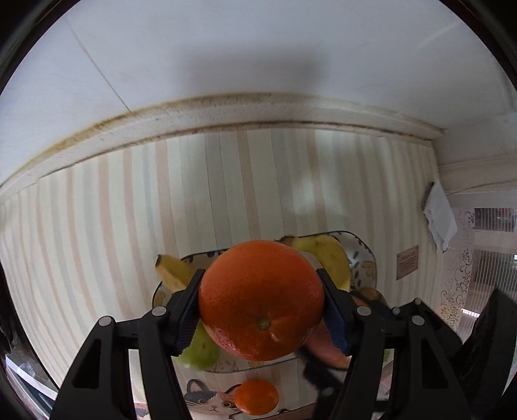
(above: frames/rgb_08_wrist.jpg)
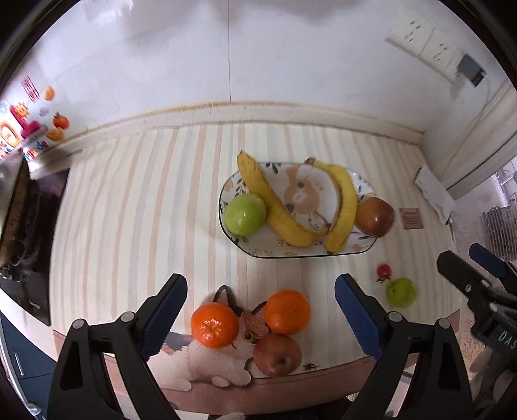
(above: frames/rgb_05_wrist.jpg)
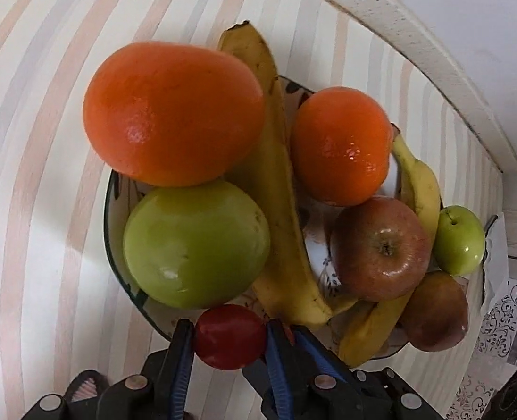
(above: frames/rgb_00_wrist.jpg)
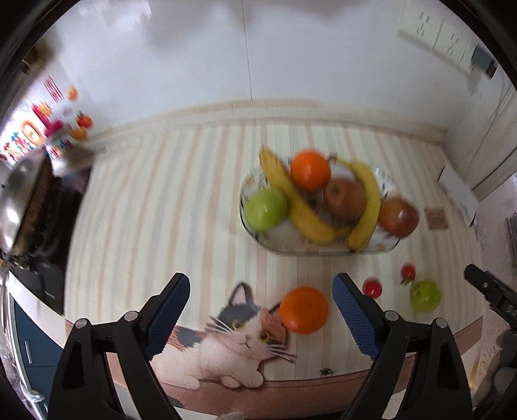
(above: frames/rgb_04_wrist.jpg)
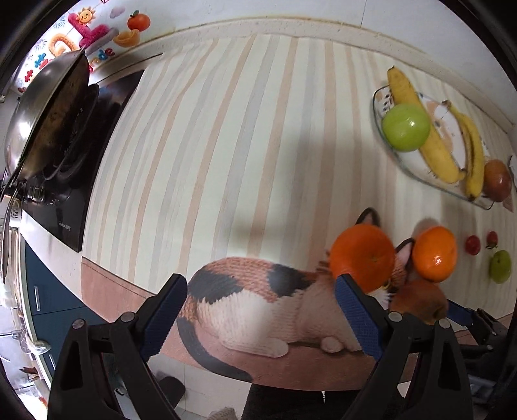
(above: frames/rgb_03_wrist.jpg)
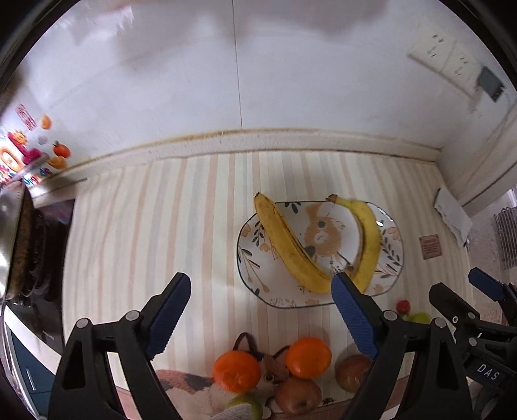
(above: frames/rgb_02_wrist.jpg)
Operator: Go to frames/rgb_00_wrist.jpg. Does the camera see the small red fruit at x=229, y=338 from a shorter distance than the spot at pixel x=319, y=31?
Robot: Yes.
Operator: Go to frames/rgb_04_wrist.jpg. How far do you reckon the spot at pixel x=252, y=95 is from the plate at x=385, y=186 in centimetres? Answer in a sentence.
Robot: The real-world distance between the spot at pixel x=252, y=95 and the plate at x=385, y=186 is approximately 30.9 cm.
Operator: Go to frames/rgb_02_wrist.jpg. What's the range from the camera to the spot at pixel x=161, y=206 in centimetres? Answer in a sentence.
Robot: The spot at pixel x=161, y=206 is at a depth of 33.3 cm.
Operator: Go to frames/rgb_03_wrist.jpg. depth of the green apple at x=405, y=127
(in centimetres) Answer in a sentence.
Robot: The camera's distance to the green apple at x=405, y=127 comes out to 14.9 cm.
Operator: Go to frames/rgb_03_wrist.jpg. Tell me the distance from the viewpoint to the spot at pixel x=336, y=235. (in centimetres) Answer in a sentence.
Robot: The depth of the spot at pixel x=336, y=235 is 19.8 cm.
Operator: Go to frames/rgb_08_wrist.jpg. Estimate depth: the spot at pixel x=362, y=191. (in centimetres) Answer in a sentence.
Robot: In camera coordinates, the spot at pixel x=362, y=191 has a depth of 25.2 cm.
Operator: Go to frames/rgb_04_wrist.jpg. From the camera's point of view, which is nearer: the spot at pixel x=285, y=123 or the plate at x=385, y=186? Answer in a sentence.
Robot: Of the two, the spot at pixel x=285, y=123 and the plate at x=385, y=186, the one nearest the camera is the plate at x=385, y=186.
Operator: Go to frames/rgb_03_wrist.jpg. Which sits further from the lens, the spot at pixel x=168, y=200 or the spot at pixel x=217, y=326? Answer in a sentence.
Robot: Seen from the camera, of the spot at pixel x=217, y=326 and the spot at pixel x=168, y=200 the further one is the spot at pixel x=168, y=200.
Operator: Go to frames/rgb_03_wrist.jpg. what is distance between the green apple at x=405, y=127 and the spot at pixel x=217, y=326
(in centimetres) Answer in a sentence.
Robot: The distance of the green apple at x=405, y=127 from the spot at pixel x=217, y=326 is about 29.9 cm.
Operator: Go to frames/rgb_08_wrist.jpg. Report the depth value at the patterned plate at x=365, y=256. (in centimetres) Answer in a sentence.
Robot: The z-distance from the camera to the patterned plate at x=365, y=256 is 22.6 cm.
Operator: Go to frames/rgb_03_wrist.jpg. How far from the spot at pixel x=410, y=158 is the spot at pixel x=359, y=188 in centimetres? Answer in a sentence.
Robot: As the crow flies, the spot at pixel x=359, y=188 to the spot at pixel x=410, y=158 is 8.9 cm.
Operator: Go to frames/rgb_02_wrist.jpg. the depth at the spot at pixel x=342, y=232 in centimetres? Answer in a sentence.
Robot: The camera's distance to the spot at pixel x=342, y=232 comes out to 30.8 cm.
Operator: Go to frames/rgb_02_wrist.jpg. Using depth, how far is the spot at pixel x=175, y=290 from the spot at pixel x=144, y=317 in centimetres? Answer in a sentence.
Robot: The distance of the spot at pixel x=175, y=290 from the spot at pixel x=144, y=317 is about 2.4 cm.
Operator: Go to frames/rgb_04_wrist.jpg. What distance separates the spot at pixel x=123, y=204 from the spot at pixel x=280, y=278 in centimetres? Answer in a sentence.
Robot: Between the spot at pixel x=123, y=204 and the spot at pixel x=280, y=278, the distance is 33.6 cm.
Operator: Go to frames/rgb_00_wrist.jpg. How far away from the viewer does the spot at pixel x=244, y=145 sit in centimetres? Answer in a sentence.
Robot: The depth at the spot at pixel x=244, y=145 is 9.9 cm.
